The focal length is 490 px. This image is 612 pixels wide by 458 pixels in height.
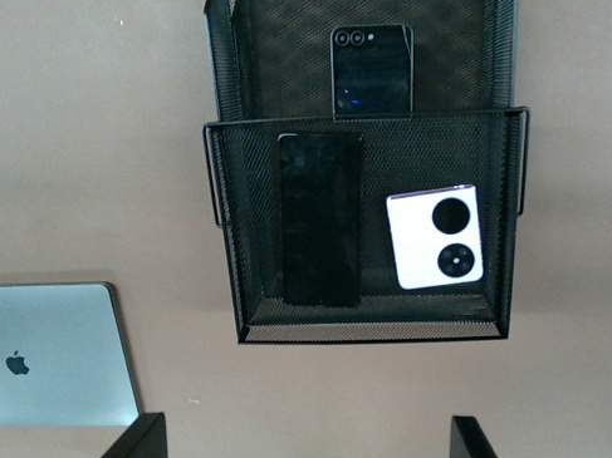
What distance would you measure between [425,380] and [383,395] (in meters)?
0.059

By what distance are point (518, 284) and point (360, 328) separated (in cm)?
22.5

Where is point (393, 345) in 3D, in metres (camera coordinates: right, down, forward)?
(0.111, 0.147, 0.599)

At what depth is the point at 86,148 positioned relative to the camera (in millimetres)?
580

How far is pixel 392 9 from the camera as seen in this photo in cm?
49.0

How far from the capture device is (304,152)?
0.413m

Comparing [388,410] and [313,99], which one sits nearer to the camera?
[313,99]

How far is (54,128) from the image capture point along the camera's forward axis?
578 mm

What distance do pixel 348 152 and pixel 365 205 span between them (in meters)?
0.053

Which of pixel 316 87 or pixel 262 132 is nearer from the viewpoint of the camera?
pixel 262 132

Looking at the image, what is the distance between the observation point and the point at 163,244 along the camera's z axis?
602 millimetres

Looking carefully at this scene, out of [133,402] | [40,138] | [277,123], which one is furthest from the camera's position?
[133,402]

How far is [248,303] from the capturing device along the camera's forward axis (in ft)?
1.534

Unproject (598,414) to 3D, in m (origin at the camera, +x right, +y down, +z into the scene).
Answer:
(0.380, 0.242, 0.589)

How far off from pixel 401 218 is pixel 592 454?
0.479 m

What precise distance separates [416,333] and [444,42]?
0.294 metres

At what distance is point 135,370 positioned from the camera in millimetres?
663

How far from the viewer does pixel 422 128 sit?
408 mm

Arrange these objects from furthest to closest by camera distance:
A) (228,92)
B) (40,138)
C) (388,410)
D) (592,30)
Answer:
(388,410), (40,138), (592,30), (228,92)

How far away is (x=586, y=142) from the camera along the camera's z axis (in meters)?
0.499

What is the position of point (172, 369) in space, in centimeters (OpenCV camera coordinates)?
(-17.6, 18.8, 65.5)

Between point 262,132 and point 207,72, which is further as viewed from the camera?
point 207,72

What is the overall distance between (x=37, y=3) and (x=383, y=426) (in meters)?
0.640
